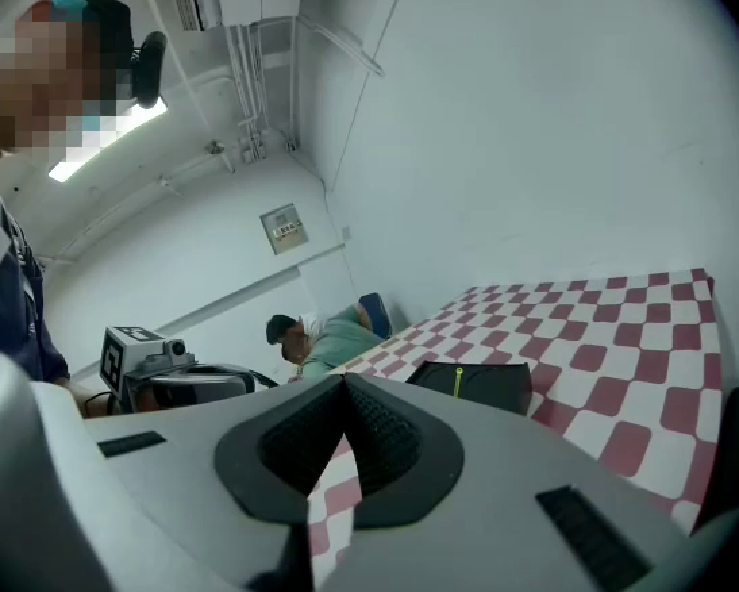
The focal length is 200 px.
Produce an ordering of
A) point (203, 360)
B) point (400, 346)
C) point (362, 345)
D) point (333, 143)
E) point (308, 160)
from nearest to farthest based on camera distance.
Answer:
point (400, 346) → point (362, 345) → point (333, 143) → point (203, 360) → point (308, 160)

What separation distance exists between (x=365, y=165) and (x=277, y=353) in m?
2.355

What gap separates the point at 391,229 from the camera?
1580 millimetres

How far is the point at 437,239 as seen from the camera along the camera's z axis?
46.37 inches

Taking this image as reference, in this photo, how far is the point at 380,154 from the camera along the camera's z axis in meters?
1.184

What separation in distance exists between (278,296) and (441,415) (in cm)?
262.5

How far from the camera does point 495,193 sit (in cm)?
70.5

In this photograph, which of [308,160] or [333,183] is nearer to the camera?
[333,183]

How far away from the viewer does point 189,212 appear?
6.269ft

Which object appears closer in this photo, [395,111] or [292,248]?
[395,111]

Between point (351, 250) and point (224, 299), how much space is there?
1.755 m

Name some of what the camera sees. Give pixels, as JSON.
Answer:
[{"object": "stick", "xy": [457, 384]}]

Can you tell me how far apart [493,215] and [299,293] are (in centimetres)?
227.3

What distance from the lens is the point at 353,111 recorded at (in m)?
1.125

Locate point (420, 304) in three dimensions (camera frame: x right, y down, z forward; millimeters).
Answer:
(443, 79, 1758)

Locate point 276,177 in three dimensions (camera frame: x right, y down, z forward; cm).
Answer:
(-122.8, -157.2, 227.0)

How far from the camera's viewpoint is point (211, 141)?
1368 millimetres

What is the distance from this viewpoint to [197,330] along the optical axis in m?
2.085
